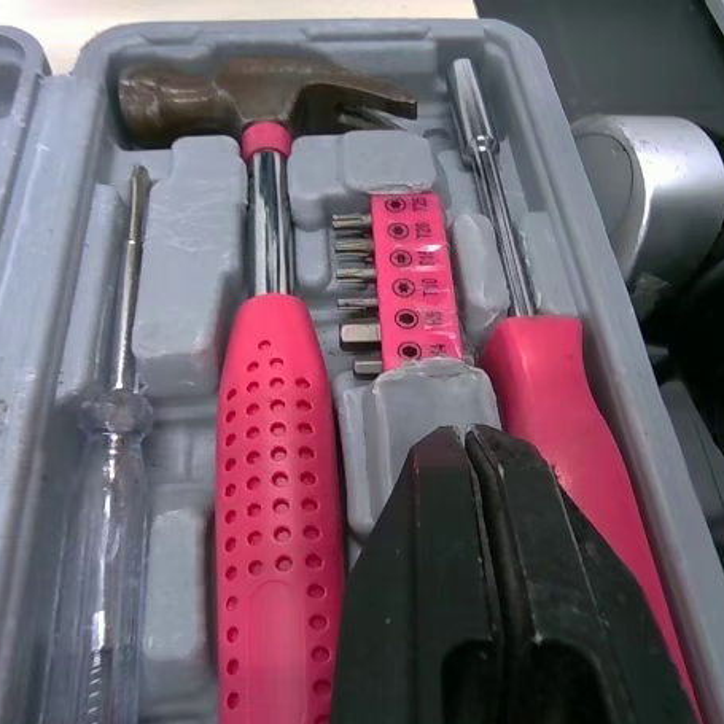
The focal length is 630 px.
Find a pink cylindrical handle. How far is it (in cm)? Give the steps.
Location: (277, 492)
Edges: (215, 529), (341, 529)
Size in the image = 341 - 215 = 126 px
Real size ~ 2.0 cm
Distance from the camera = focal length * real size / size in the image = 630 * 2.0 / 126 = 10.0 cm
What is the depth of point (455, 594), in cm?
6.0
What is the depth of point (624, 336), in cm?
12.0
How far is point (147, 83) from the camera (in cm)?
14.1
